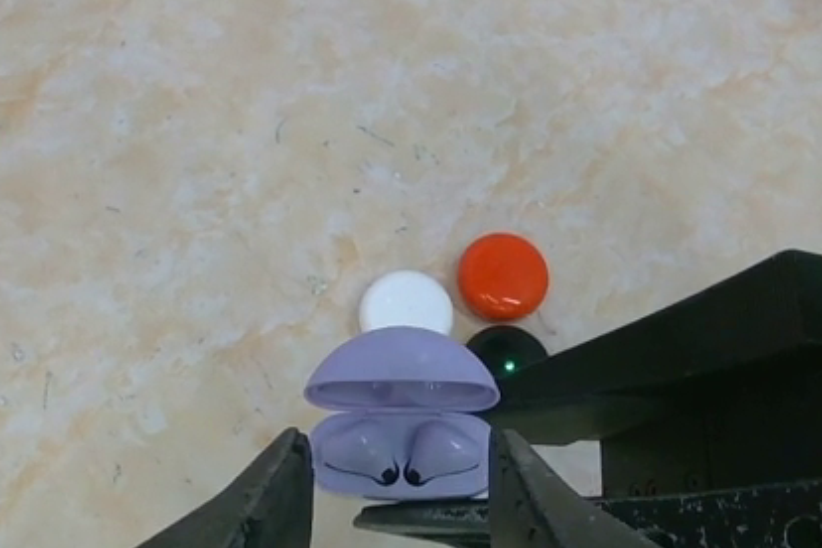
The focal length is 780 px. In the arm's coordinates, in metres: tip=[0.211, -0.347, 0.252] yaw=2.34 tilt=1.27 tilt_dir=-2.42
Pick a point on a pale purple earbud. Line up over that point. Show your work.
Pale purple earbud: pixel (441, 449)
Going straight down, the gripper lands at: (377, 509)
Gap right in the image ~ 0.013 m
Gap up in the image ~ 0.011 m
Image right, in the arm's axes = (cos(yaw), sin(yaw)) = (cos(2.34), sin(2.34)) = (-0.696, 0.718)
Image up, in the arm's axes = (-sin(yaw), cos(yaw)) = (-0.718, -0.696)
Move = gap right * image right + gap up * image up = 0.013 * (-0.696, 0.718) + 0.011 * (-0.718, -0.696) = (-0.017, 0.002) m
Target = tip + move = (0.211, -0.347) + (-0.017, 0.002) = (0.194, -0.345) m
Distance to move = sqrt((-0.017)**2 + 0.002**2) = 0.017 m
Lined up before the move (within 0.02 m)? 0.017 < 0.02, so yes
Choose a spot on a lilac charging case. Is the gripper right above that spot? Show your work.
Lilac charging case: pixel (402, 388)
Going straight down, the gripper lands at: (377, 509)
Gap right in the image ~ 0.003 m
Gap up in the image ~ 0.023 m
Image right, in the arm's axes = (cos(yaw), sin(yaw)) = (cos(2.34), sin(2.34)) = (-0.696, 0.718)
Image up, in the arm's axes = (-sin(yaw), cos(yaw)) = (-0.718, -0.696)
Move = gap right * image right + gap up * image up = 0.003 * (-0.696, 0.718) + 0.023 * (-0.718, -0.696) = (-0.019, -0.014) m
Target = tip + move = (0.211, -0.347) + (-0.019, -0.014) = (0.192, -0.361) m
Distance to move = sqrt((-0.019)**2 + (-0.014)**2) = 0.024 m
Lined up (within 0.02 m)? 0.024 >= 0.02, so no
